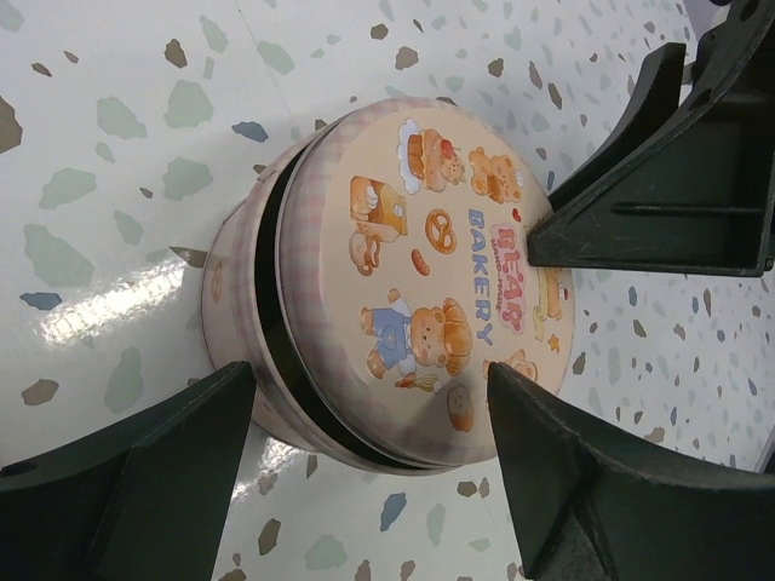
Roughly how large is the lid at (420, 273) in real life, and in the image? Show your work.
True size ≈ 12.2 cm
Edges: (372, 106), (475, 460)
Apparent size = √((475 - 372)² + (460 - 106)²) = 369 px
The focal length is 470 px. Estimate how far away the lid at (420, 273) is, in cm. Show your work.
Distance from the camera = focal length · true size / apparent size = 470 · 12.2 / 369 = 15.5 cm
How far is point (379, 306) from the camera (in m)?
0.14
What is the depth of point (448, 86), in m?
0.29
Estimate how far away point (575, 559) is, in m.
0.08
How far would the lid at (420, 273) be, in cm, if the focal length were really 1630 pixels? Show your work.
Distance from the camera = focal length · true size / apparent size = 1630 · 12.2 / 369 = 53.9 cm
